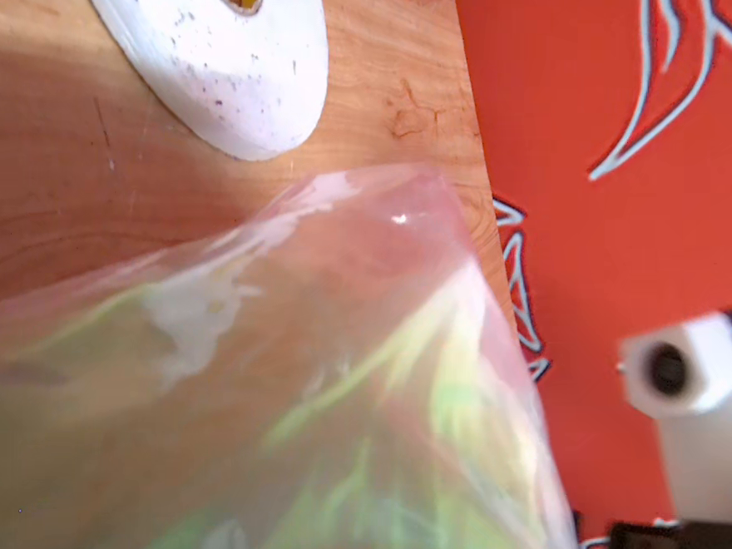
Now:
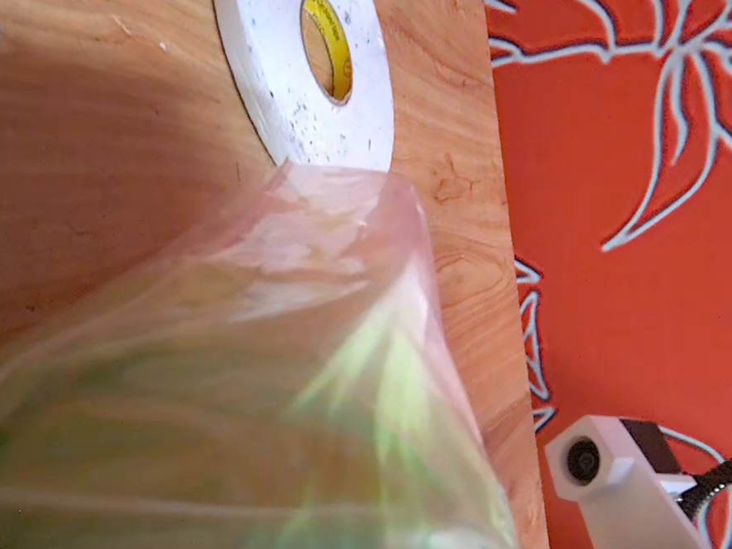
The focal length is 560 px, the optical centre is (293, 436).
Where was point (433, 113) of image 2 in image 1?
[381, 29]
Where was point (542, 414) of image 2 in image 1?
[537, 367]
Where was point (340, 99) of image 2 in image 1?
[247, 7]
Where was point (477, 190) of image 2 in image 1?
[443, 122]
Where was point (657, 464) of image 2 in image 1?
moved
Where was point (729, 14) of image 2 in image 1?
out of view
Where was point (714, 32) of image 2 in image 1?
out of view
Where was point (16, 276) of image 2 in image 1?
out of view
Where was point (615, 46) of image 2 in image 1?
out of view
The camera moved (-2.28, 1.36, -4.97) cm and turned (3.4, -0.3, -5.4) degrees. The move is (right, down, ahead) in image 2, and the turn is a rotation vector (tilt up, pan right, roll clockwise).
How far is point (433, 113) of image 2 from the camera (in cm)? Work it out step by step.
Match in image 1: (381, 29)
Lens distortion: small, but non-square pixels can throw off triangulation
Depth by eye ≈ 36.1 cm
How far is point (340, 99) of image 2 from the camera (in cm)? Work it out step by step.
Match in image 1: (247, 7)
Lens distortion: small, but non-square pixels can throw off triangulation
Depth by eye ≈ 25.0 cm
